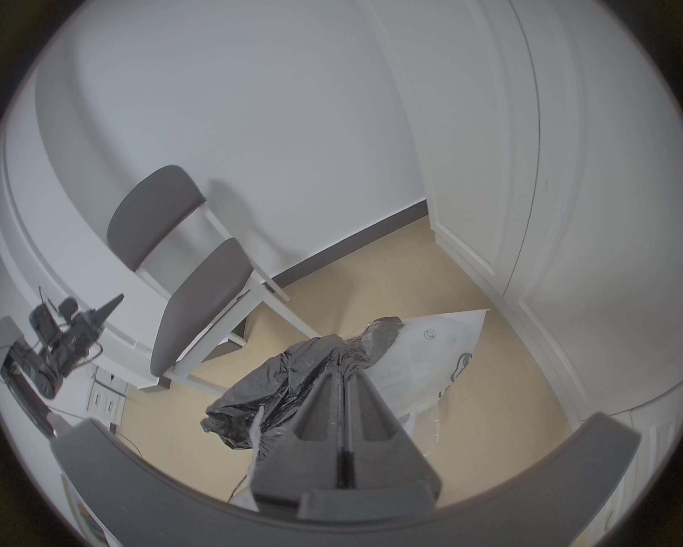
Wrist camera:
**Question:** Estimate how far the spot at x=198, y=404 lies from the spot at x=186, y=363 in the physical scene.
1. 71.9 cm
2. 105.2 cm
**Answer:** 1. 71.9 cm

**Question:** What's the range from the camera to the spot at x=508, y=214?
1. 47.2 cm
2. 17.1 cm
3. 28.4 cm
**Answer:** 3. 28.4 cm

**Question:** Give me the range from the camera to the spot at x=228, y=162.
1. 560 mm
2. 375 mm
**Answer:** 1. 560 mm

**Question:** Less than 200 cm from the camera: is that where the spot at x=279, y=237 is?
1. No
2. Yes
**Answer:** 2. Yes

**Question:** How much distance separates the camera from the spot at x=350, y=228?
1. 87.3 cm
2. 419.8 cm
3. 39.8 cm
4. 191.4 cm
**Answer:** 1. 87.3 cm

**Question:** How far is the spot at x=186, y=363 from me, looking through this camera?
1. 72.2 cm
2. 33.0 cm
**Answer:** 2. 33.0 cm

